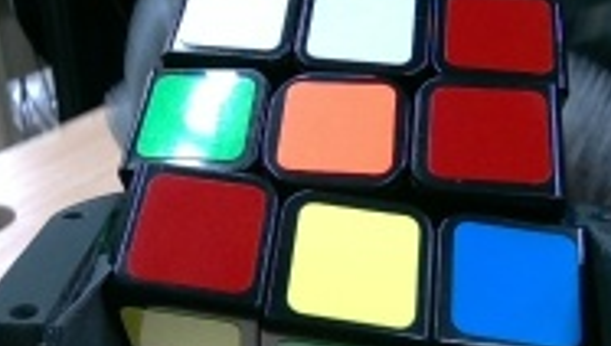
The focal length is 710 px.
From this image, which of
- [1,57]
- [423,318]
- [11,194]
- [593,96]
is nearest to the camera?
[423,318]

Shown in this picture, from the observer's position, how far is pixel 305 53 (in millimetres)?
96

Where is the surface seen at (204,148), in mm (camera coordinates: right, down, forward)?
(-13, -3, 91)

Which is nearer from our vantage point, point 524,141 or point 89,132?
point 524,141

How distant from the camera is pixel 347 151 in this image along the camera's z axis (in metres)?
0.090

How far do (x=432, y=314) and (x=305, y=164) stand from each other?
0.024 m

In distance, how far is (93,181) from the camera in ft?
1.704

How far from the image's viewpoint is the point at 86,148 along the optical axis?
1.898ft

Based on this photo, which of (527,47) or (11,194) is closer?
(527,47)

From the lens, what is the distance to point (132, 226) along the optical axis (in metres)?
0.086

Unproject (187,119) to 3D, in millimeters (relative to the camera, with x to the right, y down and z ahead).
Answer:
(-16, -7, 94)

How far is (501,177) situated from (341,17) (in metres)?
0.031

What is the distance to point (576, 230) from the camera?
0.279 feet

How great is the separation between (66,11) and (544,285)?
1.534 meters

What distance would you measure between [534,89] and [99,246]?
0.060 m

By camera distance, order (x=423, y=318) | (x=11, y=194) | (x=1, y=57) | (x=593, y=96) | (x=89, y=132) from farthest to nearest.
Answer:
1. (x=1, y=57)
2. (x=89, y=132)
3. (x=11, y=194)
4. (x=593, y=96)
5. (x=423, y=318)

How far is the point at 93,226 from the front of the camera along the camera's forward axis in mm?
92

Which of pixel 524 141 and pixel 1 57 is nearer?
pixel 524 141

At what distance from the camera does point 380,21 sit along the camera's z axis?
0.099 meters

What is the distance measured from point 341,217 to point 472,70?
0.027 metres

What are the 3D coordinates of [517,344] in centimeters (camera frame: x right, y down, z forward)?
(2.4, 1.9, 7.9)

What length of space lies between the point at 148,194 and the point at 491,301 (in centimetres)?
4.3

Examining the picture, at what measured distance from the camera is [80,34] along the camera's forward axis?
151.3 centimetres
